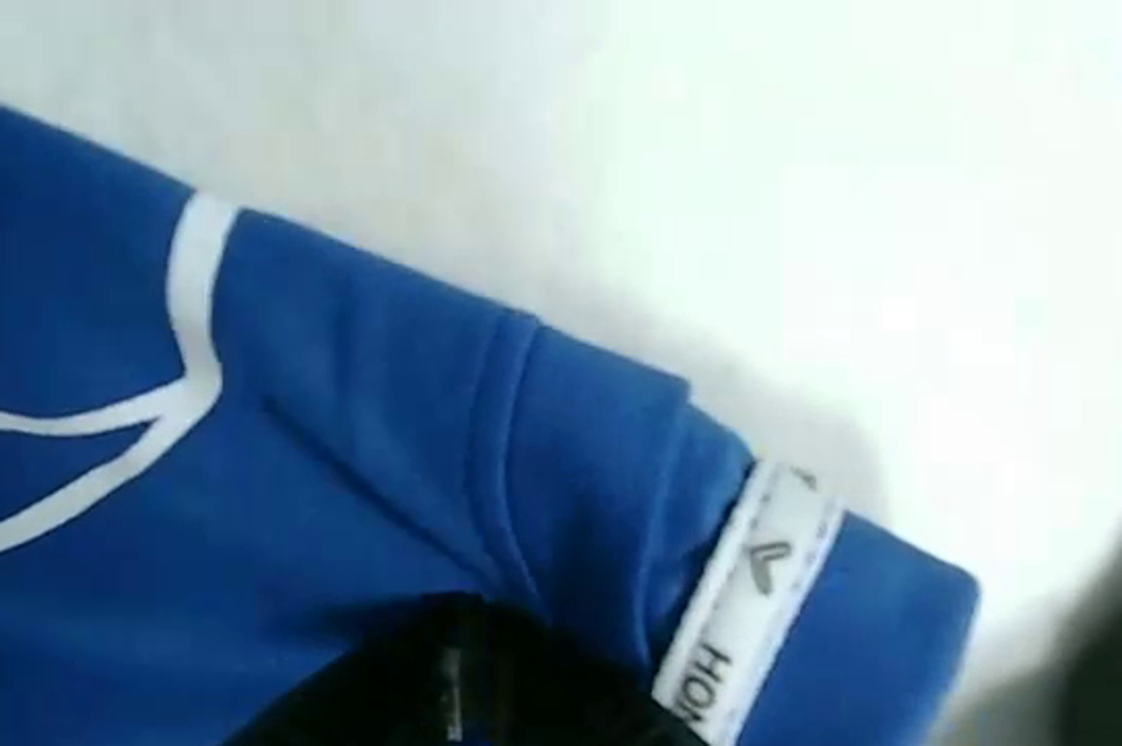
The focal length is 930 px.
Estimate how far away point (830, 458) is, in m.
0.11
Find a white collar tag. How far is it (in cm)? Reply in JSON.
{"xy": [737, 596], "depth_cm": 11.1}
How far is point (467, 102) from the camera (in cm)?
9.9
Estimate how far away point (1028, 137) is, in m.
0.10
